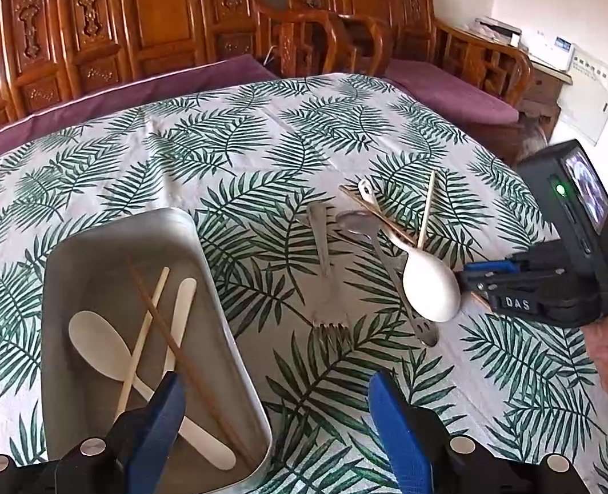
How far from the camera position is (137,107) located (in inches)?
21.28

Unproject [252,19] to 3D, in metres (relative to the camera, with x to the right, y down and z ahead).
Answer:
(-0.163, -0.825, 1.061)

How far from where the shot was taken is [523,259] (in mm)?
258

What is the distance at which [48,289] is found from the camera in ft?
0.660

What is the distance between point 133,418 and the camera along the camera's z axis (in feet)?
0.268

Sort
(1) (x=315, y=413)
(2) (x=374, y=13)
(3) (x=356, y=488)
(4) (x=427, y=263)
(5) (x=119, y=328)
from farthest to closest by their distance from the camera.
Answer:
(2) (x=374, y=13)
(4) (x=427, y=263)
(5) (x=119, y=328)
(1) (x=315, y=413)
(3) (x=356, y=488)

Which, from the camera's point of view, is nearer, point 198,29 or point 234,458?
point 234,458

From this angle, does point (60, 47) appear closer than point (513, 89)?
Yes

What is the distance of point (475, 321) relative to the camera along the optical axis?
0.273 m

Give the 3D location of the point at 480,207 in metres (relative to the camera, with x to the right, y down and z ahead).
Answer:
(0.218, -0.054, 0.396)

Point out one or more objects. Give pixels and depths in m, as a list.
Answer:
- grey tray [60, 288]: 0.220 m
- pale wooden spoon [108, 345]: 0.212 m

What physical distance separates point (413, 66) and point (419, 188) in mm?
1065

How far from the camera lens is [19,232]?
1.018 feet

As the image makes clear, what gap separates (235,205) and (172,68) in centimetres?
98.5

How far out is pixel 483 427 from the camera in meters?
0.206

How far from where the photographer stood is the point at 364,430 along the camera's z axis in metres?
0.204

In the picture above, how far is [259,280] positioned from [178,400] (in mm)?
187

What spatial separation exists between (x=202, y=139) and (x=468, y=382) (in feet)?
1.396
